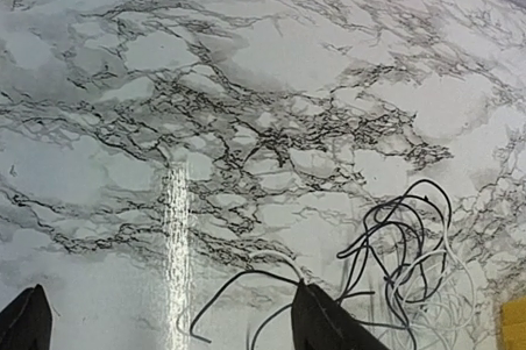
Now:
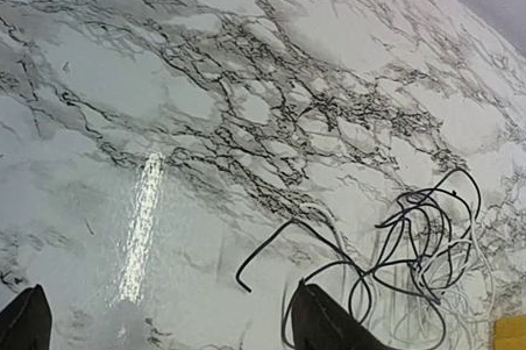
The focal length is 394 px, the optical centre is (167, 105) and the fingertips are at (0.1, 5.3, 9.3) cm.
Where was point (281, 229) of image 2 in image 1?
[236, 278]
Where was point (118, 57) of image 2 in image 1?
[57, 149]
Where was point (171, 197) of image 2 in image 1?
[123, 271]
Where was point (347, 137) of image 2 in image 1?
[301, 167]
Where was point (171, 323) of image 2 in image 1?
out of view
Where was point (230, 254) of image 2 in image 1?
[187, 311]
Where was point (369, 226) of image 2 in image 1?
[335, 253]
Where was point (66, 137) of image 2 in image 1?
[23, 236]
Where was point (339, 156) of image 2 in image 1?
[294, 190]
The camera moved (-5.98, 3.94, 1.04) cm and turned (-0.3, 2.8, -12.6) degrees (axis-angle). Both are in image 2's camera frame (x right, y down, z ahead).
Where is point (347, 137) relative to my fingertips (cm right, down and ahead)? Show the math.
Match in image 1: (301, 167)
Lens distortion: too large to triangulate
Estimated depth: about 26.9 cm
Right of the camera: about 13.2 cm
Down from the camera: about 2.4 cm
Offset = (right, down, depth) - fingertips = (13.2, 2.4, 26.9) - (0.1, 5.3, 9.3) = (13.1, -2.9, 17.6) cm
Between the fingers? no
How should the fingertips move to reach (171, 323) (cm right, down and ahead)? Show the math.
Match in image 1: out of view, so can't triangulate
Estimated depth: about 17.5 cm
Right of the camera: about 0.2 cm
Down from the camera: about 10.8 cm
Offset = (right, down, depth) - fingertips = (0.2, 10.8, 17.5) - (0.1, 5.3, 9.3) = (0.1, 5.5, 8.2) cm
Between the fingers? no
